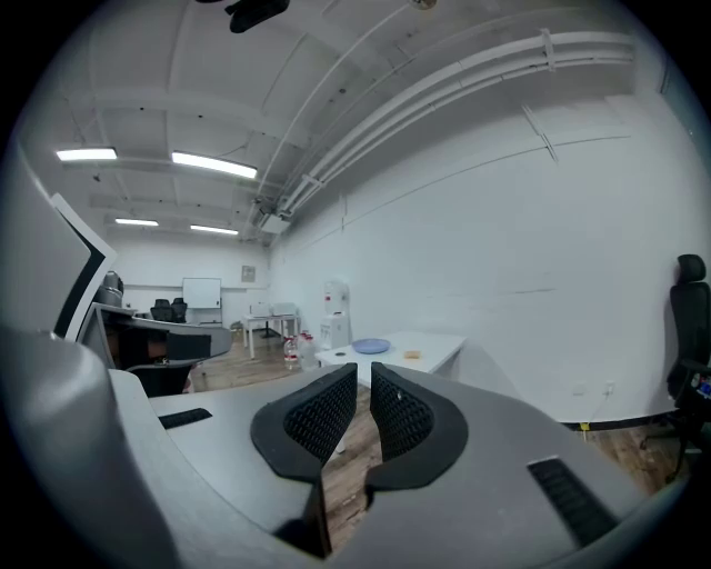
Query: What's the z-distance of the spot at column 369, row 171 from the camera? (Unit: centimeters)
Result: About 201.6 cm.
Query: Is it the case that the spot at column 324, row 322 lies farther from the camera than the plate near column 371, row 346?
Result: Yep.
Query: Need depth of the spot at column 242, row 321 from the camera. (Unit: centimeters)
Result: About 315.7 cm.
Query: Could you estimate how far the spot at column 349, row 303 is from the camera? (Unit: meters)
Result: About 2.210 m.
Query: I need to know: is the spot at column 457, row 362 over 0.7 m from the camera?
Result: Yep.
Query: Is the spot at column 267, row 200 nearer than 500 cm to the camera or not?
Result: Yep.
